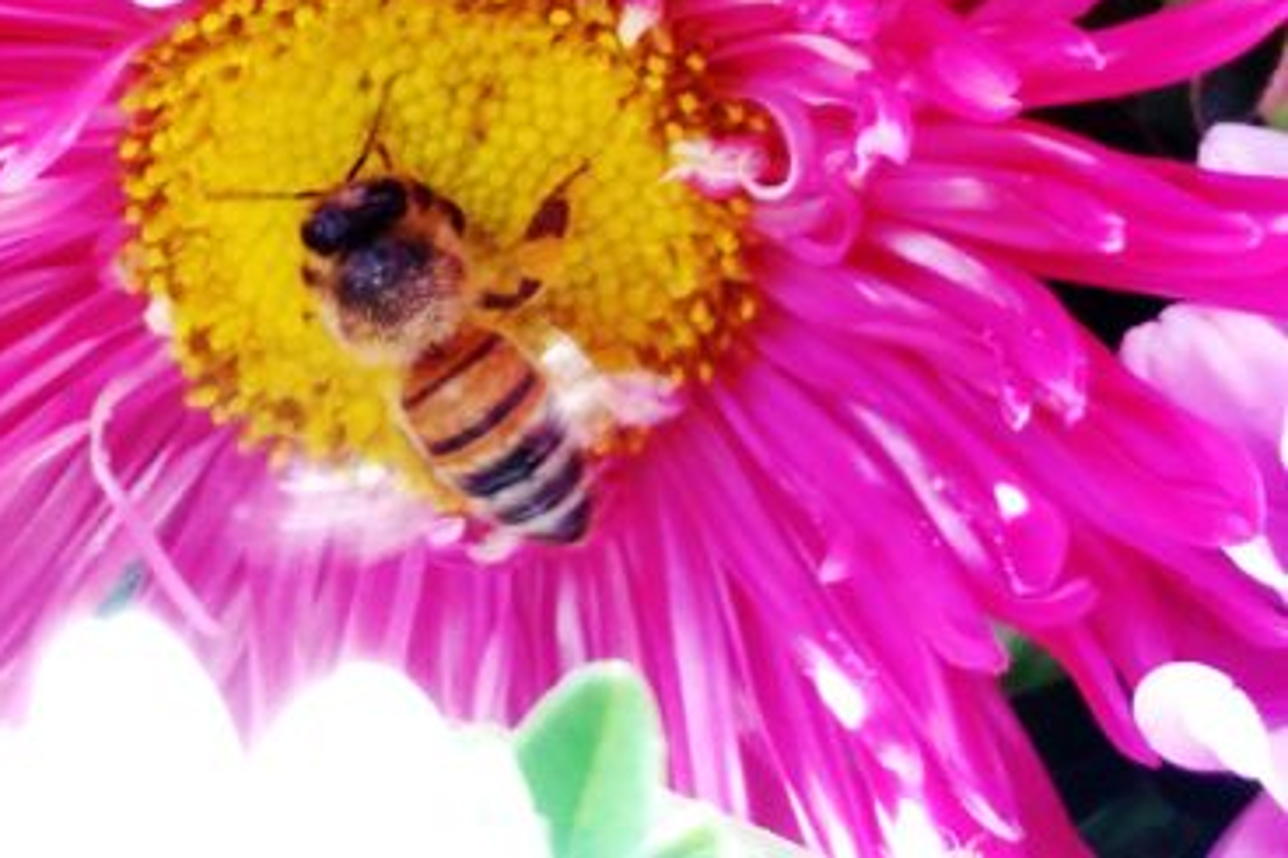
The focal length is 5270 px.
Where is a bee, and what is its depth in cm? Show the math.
Position in the image: (453, 341)
Opposite edges: (355, 162), (568, 541)
Apparent size = sqrt((568 - 355)^2 + (541 - 162)^2) = 435 px
Physical size: about 1.3 cm
Distance from the camera = focal length * physical size / apparent size = 5270 * 1.3 / 435 = 15.7 cm
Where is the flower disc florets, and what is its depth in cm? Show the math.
Position in the image: (453, 127)
Opposite edges: (131, 183), (761, 134)
Apparent size = sqrt((761 - 131)^2 + (183 - 134)^2) = 632 px
Physical size: about 2.0 cm
Distance from the camera = focal length * physical size / apparent size = 5270 * 2.0 / 632 = 16.7 cm
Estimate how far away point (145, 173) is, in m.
0.172
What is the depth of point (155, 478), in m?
0.178
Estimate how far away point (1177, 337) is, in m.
0.154
